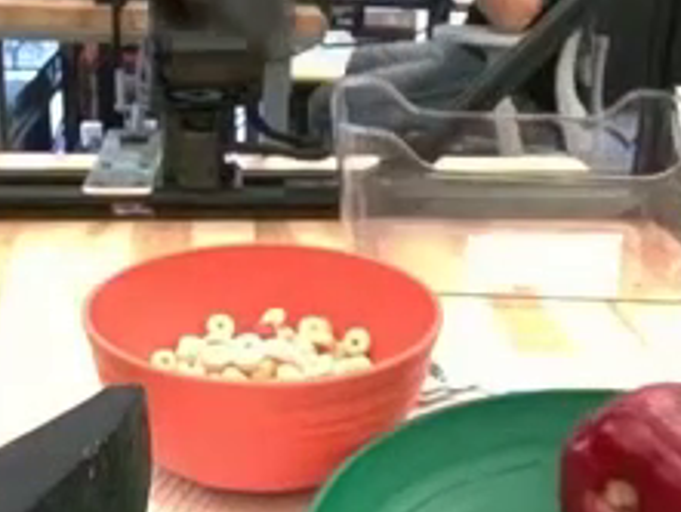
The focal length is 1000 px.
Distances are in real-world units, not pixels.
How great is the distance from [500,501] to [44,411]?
0.731ft

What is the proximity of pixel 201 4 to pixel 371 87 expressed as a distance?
35.9cm

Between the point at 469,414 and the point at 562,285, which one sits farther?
the point at 562,285

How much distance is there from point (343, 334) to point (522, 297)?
0.210m

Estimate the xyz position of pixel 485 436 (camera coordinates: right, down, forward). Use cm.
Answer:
(5.8, 7.2, 39.8)

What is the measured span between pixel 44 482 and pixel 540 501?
0.335 m

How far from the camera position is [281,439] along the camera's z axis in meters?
0.368

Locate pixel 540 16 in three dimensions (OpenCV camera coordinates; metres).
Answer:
(0.150, -0.178, 0.745)

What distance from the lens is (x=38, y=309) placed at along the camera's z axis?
584 millimetres

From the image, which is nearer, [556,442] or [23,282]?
[556,442]

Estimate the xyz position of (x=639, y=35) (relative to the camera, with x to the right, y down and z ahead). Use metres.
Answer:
(0.241, -0.177, 0.799)

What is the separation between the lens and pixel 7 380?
50.2 centimetres

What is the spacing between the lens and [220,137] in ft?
2.455

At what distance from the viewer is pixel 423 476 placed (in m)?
0.382

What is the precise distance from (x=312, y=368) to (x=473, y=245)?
0.806 feet

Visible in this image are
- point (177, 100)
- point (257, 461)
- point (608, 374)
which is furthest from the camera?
point (177, 100)

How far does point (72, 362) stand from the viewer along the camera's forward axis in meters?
0.523

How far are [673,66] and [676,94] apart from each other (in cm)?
4.5

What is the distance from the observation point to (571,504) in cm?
36.0

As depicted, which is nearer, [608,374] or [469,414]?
[469,414]

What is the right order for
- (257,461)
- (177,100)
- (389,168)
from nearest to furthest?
(257,461) < (389,168) < (177,100)

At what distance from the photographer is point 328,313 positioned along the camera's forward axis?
1.589 ft

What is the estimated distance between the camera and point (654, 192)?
0.648 meters
